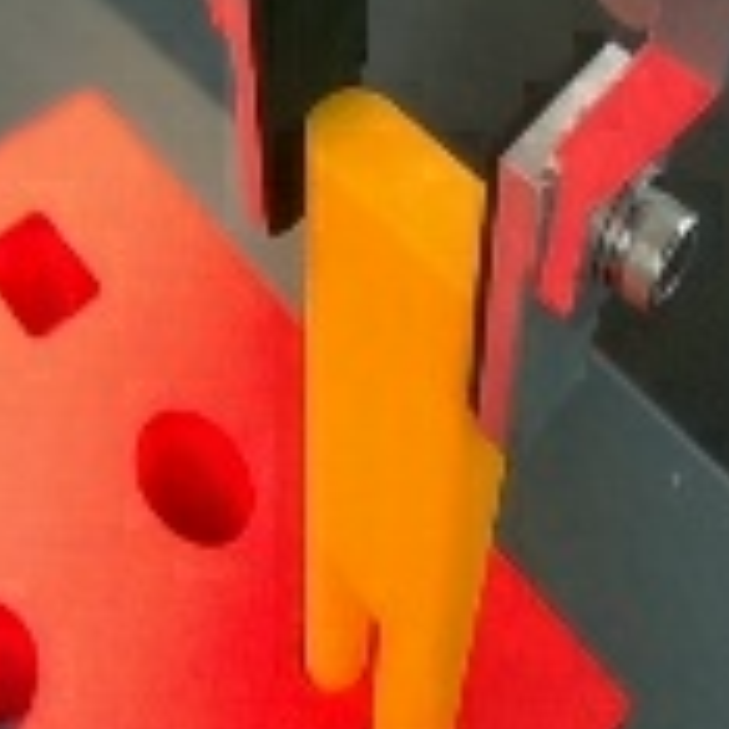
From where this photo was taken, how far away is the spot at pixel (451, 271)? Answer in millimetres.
That's 135 mm.
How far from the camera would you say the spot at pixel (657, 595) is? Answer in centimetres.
Roughly 30.7 cm.
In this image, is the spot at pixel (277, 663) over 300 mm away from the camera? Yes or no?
No.
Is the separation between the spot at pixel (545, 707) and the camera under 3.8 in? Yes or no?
No.
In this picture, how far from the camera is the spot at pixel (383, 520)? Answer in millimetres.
171 mm or so.
